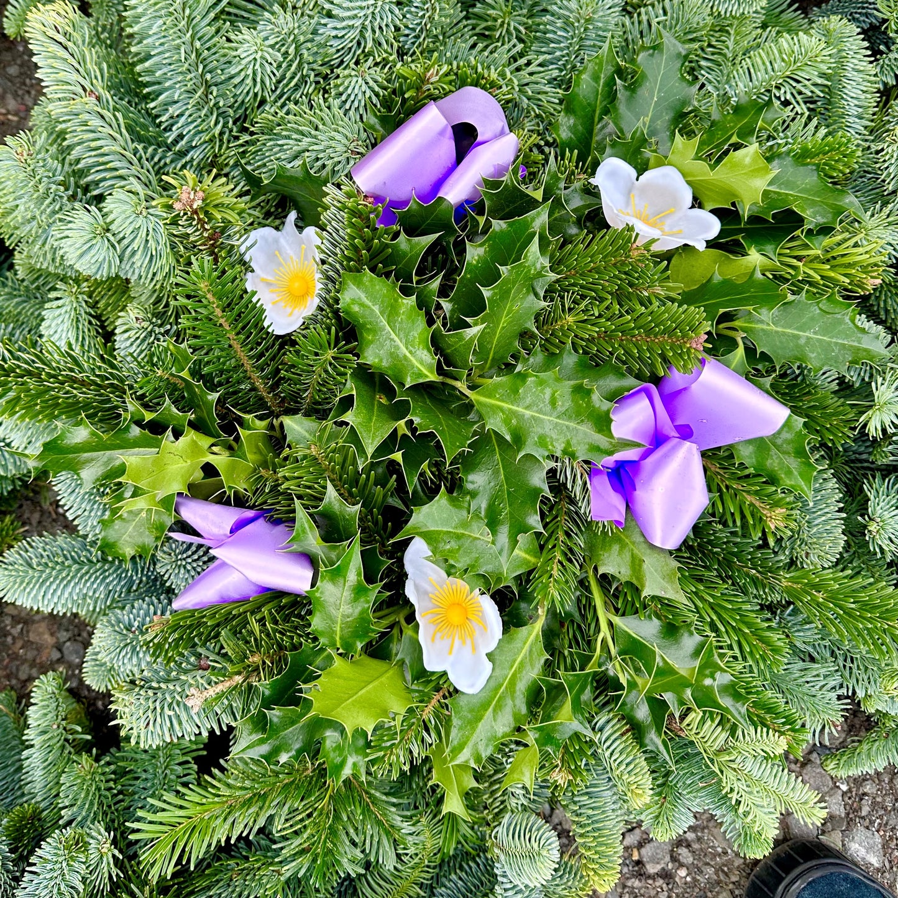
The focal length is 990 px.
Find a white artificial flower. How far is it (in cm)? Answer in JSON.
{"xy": [452, 621], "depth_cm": 51.5}
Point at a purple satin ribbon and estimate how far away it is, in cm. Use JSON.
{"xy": [675, 446], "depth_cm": 49.4}
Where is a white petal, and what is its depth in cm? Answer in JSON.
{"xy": [662, 193], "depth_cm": 51.1}
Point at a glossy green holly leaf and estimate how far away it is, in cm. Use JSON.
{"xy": [548, 416], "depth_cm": 46.0}
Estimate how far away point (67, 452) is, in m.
0.497
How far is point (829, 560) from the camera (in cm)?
59.4
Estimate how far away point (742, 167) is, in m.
0.500
